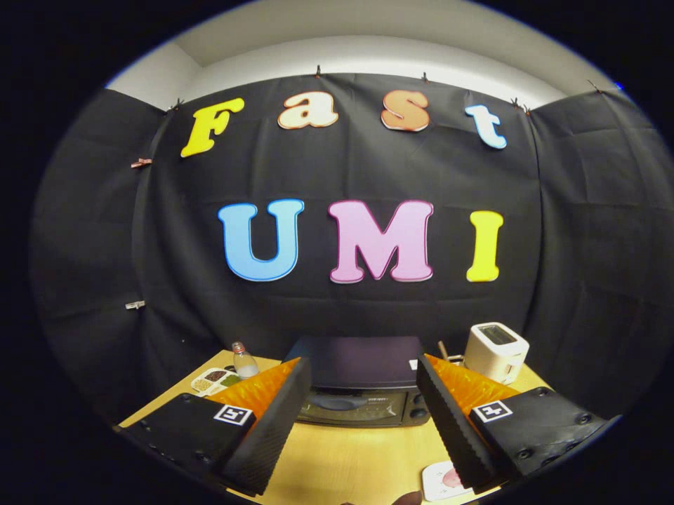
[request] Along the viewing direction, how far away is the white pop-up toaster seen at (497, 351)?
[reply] 0.427 m
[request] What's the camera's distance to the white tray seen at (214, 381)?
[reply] 0.566 m
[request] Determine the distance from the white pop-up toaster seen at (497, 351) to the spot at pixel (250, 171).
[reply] 1.014 m
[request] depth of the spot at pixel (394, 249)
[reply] 0.709 m
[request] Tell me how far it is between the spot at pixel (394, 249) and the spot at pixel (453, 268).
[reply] 0.223 m
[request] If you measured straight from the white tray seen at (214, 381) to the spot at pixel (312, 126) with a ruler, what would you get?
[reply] 1.091 m
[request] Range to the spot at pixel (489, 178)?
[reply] 0.645 m
